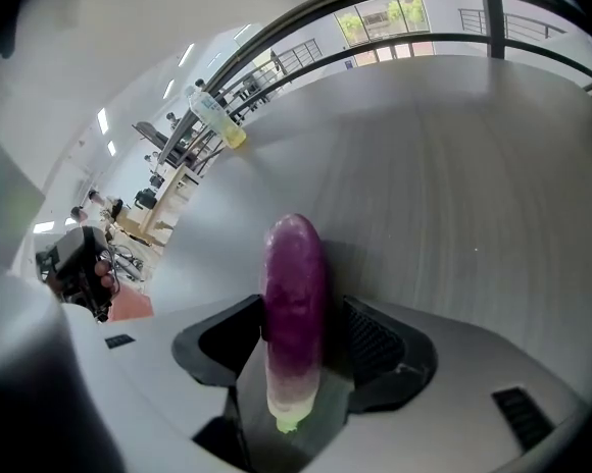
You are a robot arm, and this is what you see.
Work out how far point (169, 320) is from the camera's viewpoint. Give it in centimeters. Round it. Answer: About 23 cm.
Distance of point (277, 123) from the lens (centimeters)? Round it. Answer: 32 cm.
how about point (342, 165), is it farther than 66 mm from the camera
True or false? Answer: true
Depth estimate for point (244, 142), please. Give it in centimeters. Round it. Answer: That's 38 cm.
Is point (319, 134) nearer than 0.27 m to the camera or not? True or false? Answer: true
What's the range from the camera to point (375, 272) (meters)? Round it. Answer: Approximately 0.10 m.
